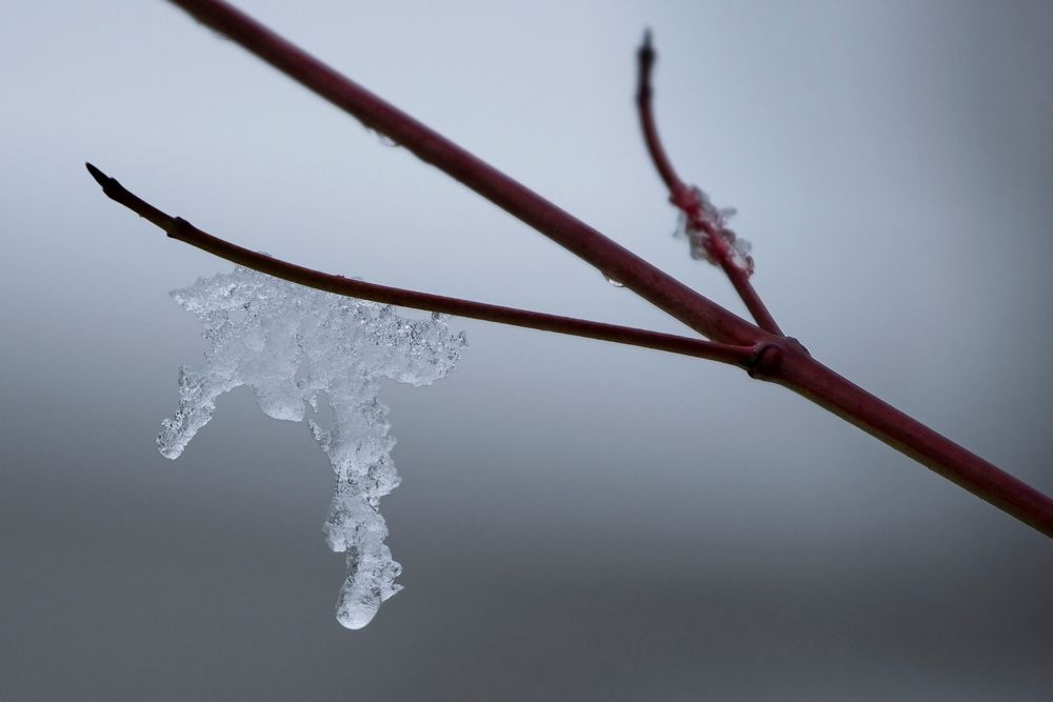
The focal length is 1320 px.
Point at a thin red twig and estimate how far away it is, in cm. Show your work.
Pixel: (422, 300)
Opposite edges: (96, 179), (749, 363)
Apparent size = sqrt((749 - 96)^2 + (363 - 179)^2) = 678 px
Actual size: about 6.9 cm
Depth = focal length * actual size / apparent size = 1320 * 6.9 / 678 = 13.4 cm
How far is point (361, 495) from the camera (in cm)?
19.3
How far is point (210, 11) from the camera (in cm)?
12.1
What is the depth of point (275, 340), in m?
0.19
